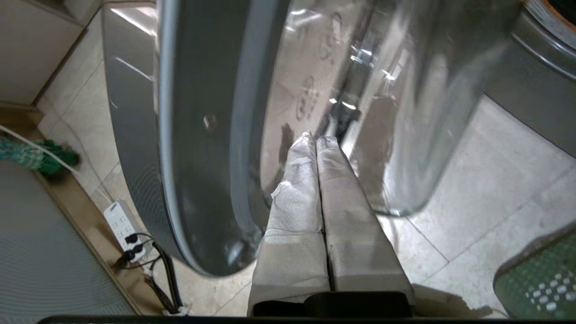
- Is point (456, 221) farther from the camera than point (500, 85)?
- Yes.
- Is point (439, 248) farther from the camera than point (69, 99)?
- No.
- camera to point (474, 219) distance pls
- 78.8 centimeters.
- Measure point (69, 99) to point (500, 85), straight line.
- 169.3 centimeters.
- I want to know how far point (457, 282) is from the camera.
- 80.3 centimeters.
